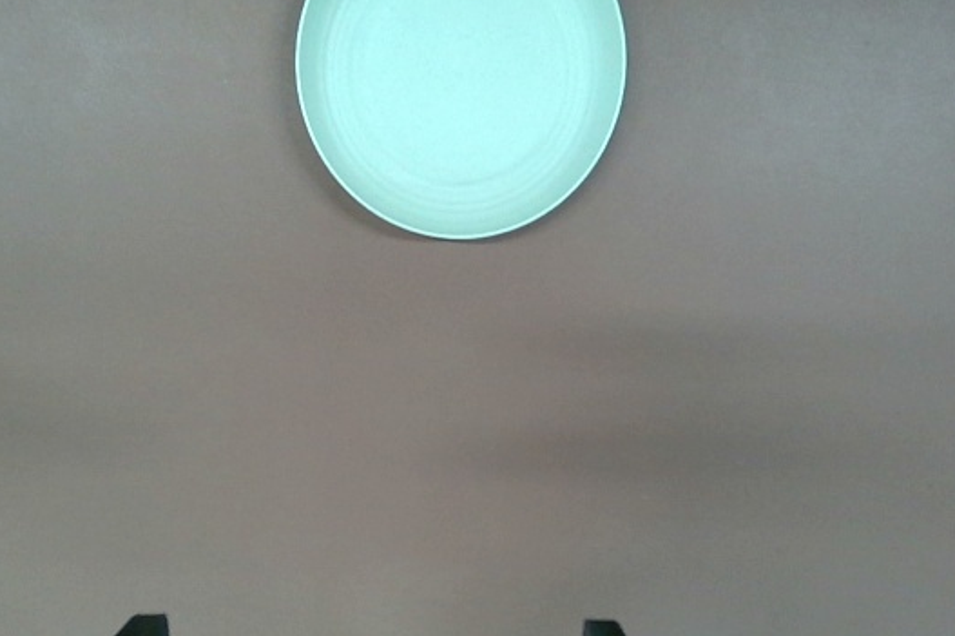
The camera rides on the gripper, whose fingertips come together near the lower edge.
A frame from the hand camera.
Query: Is the gap between the fingertips and the plate at (463, 64) smaller than 70 cm?
Result: yes
